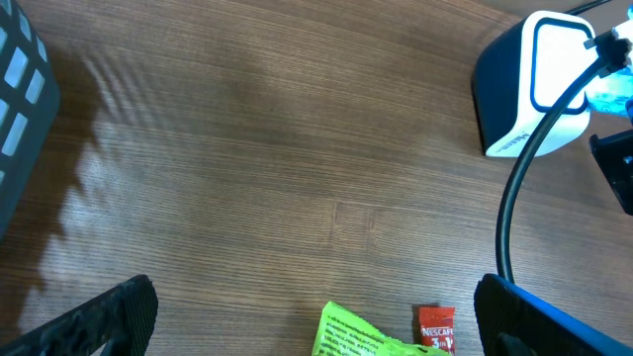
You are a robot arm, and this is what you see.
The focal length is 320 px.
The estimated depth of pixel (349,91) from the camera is 32.6 centimeters.
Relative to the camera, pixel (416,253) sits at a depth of 30.5 centimeters.
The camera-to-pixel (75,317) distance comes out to 6.7 centimeters.
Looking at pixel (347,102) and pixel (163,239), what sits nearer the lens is pixel (163,239).
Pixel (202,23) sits 30.3 centimeters from the camera.
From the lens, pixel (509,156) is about 34.8 centimeters away.
